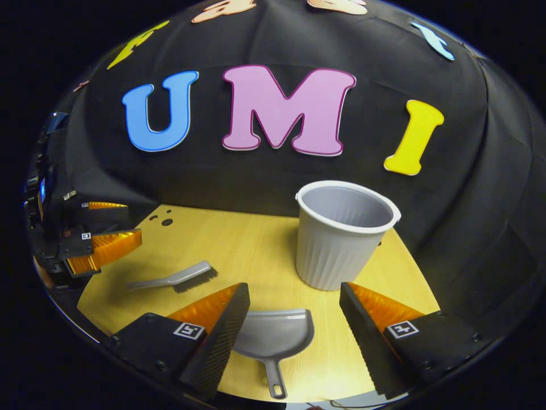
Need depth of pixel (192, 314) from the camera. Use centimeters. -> 8.9 centimeters
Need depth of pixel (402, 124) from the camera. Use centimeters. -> 38.4 centimeters
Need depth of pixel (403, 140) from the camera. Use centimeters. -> 41.5 centimeters
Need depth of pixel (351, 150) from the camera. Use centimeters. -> 47.9 centimeters
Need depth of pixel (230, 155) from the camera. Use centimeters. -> 54.1 centimeters
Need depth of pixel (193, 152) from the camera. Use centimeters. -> 53.9 centimeters
